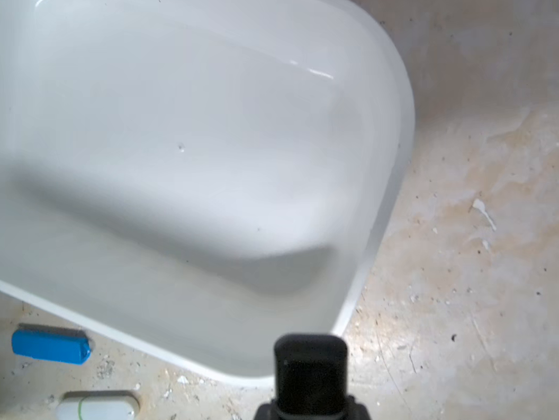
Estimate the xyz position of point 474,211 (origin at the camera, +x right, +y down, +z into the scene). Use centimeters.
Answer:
(11.4, 0.1, 20.0)

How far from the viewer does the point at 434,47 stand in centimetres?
19.5

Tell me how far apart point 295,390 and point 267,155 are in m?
0.155

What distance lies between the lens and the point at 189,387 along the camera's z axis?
24.4cm

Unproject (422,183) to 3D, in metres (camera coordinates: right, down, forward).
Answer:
(0.084, -0.014, 0.204)

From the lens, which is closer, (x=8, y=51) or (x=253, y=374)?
(x=253, y=374)

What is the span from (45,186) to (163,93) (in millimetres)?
100

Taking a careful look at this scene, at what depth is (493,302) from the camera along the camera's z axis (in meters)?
0.204

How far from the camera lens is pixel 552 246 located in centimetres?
19.5

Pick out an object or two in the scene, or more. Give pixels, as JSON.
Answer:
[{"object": "black usb flash drive", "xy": [309, 373]}]

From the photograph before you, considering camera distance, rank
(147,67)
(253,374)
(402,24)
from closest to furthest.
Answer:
1. (253,374)
2. (402,24)
3. (147,67)

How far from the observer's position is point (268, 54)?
0.207 metres

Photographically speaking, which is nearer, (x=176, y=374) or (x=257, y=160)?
(x=257, y=160)

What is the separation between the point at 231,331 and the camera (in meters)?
0.194

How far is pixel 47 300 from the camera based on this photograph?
179mm

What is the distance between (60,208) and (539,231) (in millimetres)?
296

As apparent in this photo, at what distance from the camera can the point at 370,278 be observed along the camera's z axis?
0.704 ft

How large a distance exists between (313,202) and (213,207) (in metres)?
0.062
